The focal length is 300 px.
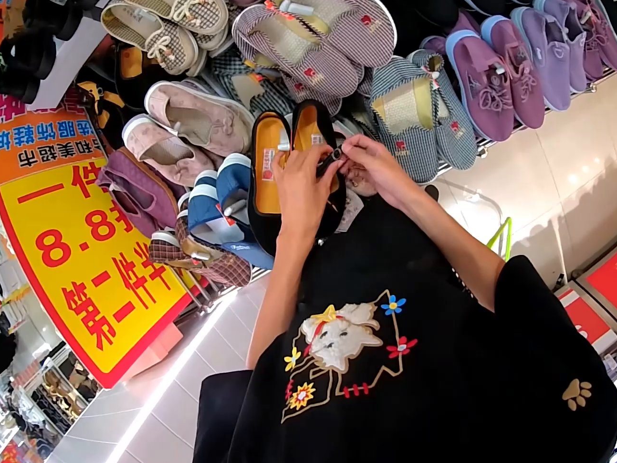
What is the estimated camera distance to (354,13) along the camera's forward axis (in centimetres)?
34.6

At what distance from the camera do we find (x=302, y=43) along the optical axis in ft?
1.316

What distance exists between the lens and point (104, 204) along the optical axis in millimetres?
622

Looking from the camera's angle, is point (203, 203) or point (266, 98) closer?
point (203, 203)

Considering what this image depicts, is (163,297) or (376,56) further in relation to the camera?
(163,297)

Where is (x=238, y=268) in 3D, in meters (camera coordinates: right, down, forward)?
(-0.163, 0.085, 0.668)

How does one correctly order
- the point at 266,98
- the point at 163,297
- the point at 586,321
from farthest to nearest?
the point at 586,321
the point at 163,297
the point at 266,98

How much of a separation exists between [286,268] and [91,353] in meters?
0.419

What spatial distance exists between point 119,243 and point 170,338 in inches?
10.23

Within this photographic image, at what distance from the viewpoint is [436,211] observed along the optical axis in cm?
40.0

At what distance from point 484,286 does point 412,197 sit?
0.566 feet

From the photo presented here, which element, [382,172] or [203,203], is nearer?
[382,172]

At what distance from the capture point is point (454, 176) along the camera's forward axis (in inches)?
54.06

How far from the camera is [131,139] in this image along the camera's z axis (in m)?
0.397

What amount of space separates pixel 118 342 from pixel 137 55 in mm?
626

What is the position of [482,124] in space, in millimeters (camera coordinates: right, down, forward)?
(324, -205, 458)

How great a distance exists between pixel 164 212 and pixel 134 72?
33.7 cm

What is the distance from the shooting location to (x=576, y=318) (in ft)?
3.384

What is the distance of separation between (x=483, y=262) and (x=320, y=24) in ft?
1.425

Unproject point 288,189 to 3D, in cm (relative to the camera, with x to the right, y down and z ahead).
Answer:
(-2.7, -5.8, 40.2)

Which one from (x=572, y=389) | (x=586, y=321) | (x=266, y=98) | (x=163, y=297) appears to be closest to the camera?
(x=572, y=389)

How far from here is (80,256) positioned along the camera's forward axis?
0.489 m

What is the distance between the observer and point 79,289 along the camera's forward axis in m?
0.450
